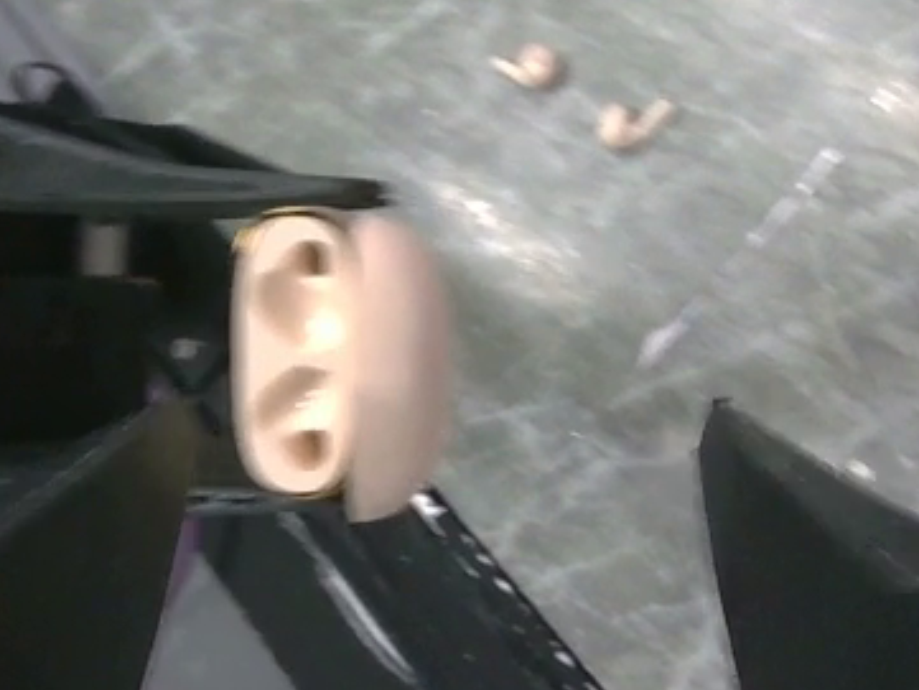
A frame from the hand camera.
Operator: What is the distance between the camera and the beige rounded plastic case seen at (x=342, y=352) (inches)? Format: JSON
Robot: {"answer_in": 6.9}
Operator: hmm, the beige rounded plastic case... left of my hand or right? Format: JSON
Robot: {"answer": "left"}
